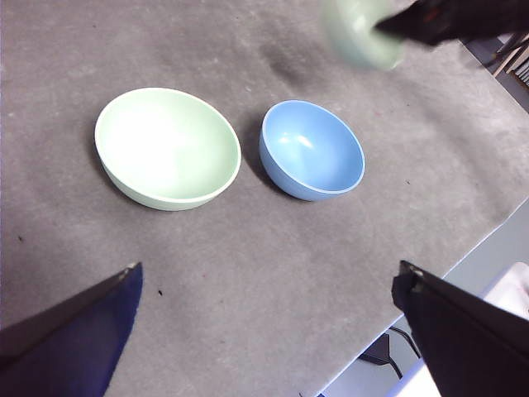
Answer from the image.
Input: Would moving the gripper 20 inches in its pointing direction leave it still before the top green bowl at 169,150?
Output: no
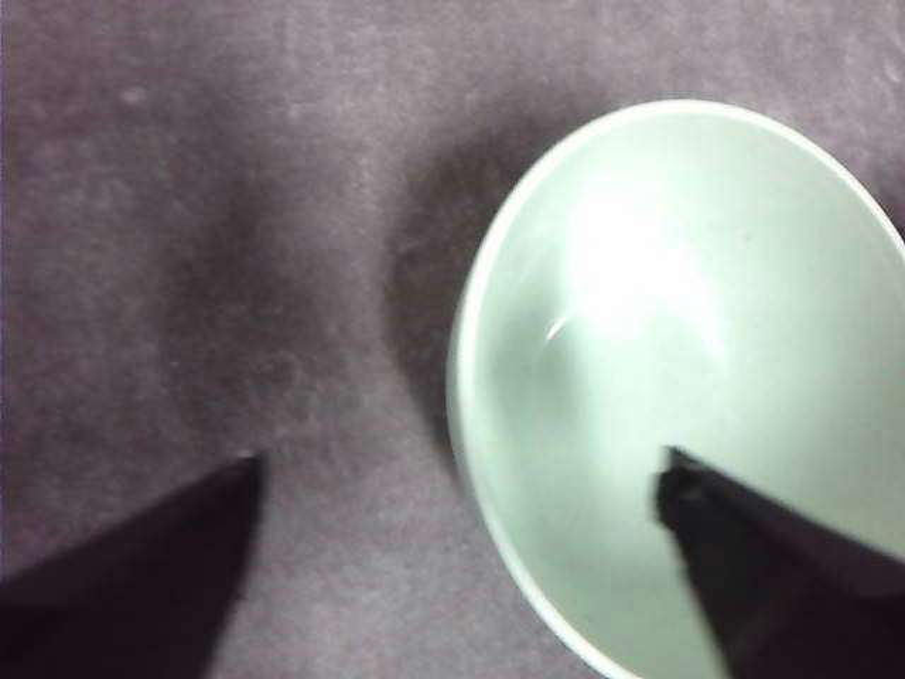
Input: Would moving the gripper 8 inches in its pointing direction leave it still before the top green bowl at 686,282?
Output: no
